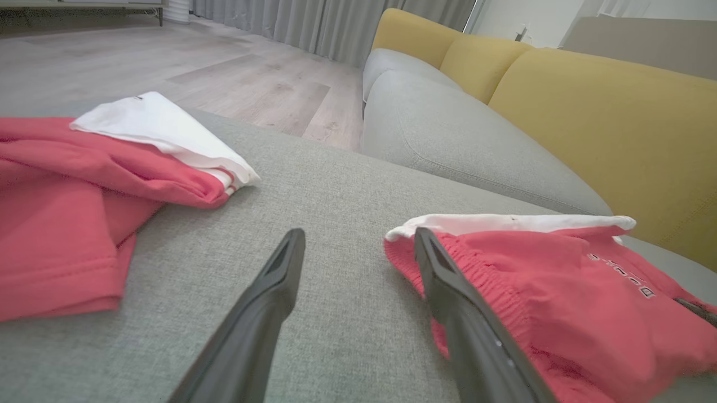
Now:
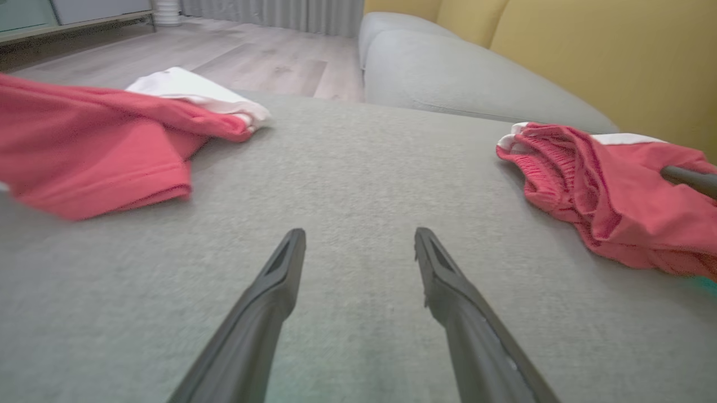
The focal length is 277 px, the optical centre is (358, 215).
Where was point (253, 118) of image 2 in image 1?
[234, 178]
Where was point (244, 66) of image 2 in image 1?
[245, 77]
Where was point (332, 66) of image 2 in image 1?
[334, 92]
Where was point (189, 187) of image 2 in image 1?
[117, 297]
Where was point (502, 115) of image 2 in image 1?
[503, 184]
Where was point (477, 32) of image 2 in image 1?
[478, 87]
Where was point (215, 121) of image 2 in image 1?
[181, 184]
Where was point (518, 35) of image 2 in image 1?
[518, 97]
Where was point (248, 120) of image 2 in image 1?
[227, 180]
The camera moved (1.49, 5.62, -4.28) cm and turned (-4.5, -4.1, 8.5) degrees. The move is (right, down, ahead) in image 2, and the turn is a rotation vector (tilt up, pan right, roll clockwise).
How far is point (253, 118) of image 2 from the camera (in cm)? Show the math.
Same point in image 1: (234, 178)
Lens distortion: small
Without the rotation = (234, 178) rotated by (4.5, 4.1, -8.5) degrees = (250, 174)
Parallax in y = 174 − 118 = 56 px
Pixels from centre = 174 − 215 = -41 px
Depth = (focal length × move down − pixels from centre × move ahead) / parallax = (277 × 5.62 − (-41) × (-4.28)) / 56 = (1556.74 − 175.48) / 56 = 1381.26 / 56 = 24.7 cm
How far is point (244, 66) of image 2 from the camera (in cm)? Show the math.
Same point in image 1: (245, 77)
Lens distortion: small
Without the rotation = (245, 77) rotated by (4.5, 4.1, -8.5) degrees = (243, 71)
Parallax in y = 71 − 66 = 5 px, too small to triangulate
Depth by eye ≈ 172.9 cm
